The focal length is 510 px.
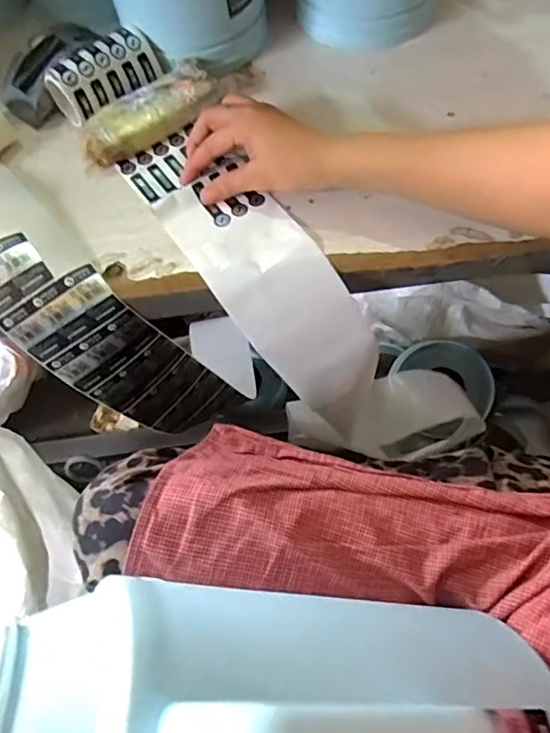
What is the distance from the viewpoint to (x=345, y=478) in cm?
41.2

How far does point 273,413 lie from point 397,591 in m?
0.475

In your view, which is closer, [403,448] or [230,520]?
[230,520]

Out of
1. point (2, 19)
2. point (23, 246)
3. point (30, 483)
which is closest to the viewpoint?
point (23, 246)

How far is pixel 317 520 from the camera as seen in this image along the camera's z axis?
0.385 metres

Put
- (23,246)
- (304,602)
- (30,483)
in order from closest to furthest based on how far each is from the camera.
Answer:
(304,602) → (23,246) → (30,483)

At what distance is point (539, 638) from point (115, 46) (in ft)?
1.998

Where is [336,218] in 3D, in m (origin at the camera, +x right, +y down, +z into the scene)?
(0.055, -0.132, 0.457)

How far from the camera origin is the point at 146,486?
39.2 centimetres

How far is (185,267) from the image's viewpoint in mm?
447

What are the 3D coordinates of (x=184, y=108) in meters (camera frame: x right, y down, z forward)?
(-0.087, -0.248, 0.490)

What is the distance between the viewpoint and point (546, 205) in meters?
0.360

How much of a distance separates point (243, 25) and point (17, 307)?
1.157ft

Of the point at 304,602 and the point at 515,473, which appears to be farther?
the point at 515,473

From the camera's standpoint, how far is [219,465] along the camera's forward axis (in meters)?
0.412

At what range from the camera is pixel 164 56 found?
0.516 m

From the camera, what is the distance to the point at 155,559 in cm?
36.4

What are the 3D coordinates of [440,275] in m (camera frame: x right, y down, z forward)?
(0.153, -0.084, 0.472)

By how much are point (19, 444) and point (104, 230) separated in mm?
238

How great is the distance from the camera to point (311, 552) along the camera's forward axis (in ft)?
1.223

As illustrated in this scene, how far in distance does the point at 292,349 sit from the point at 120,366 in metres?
0.175

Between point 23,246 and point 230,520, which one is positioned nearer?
point 230,520

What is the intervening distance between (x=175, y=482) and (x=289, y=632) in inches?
5.60
